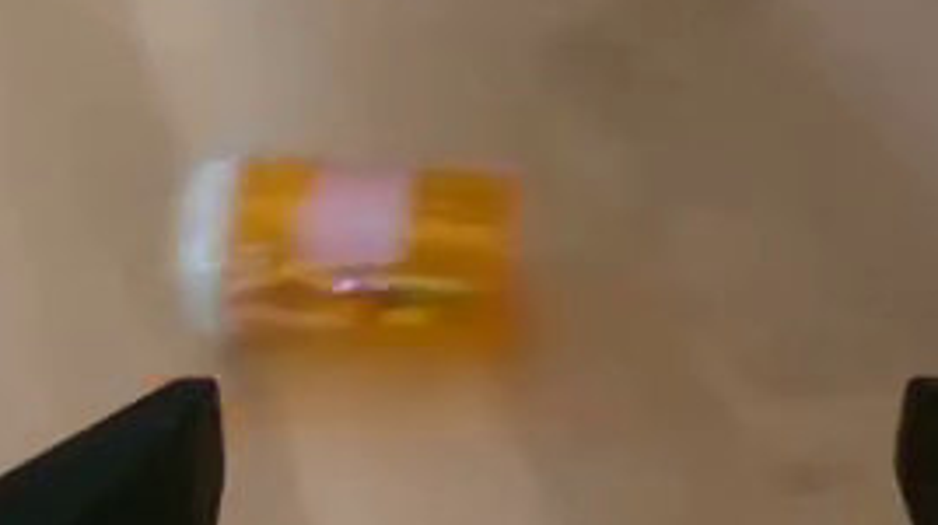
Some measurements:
I'm curious how wide the orange white-capped bottle is. Report lengths in cm.
Answer: 3.7 centimeters
How long is the orange white-capped bottle physically, in cm?
Answer: 7.4 centimeters
